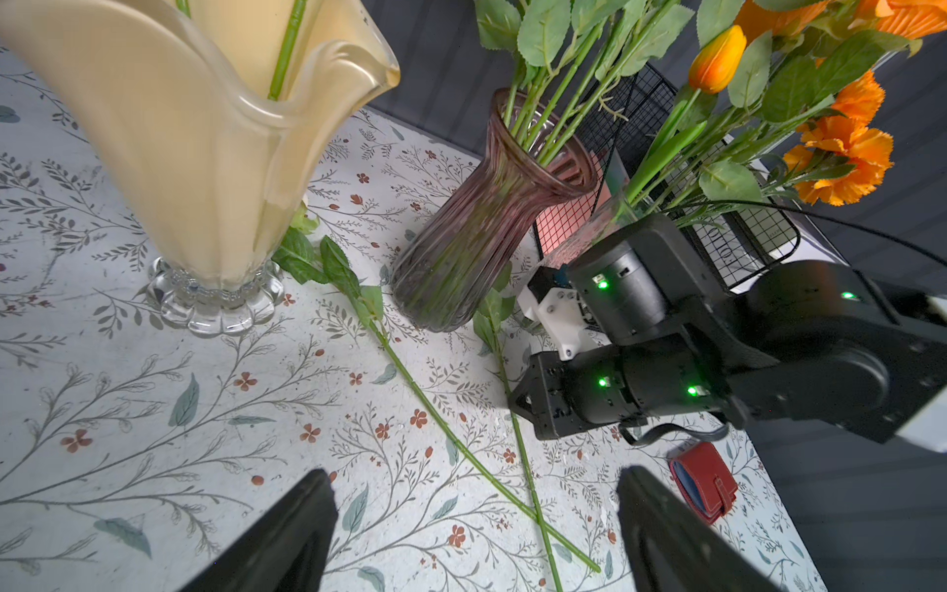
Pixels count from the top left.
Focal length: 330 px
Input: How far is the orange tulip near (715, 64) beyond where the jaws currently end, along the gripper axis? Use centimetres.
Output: 27.2 cm
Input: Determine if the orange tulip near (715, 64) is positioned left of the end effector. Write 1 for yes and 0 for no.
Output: 0
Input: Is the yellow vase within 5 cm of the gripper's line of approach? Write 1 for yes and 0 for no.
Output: 0
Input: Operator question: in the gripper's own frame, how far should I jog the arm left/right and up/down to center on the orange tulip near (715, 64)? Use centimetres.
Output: 20.6 cm to the right, 12.4 cm up
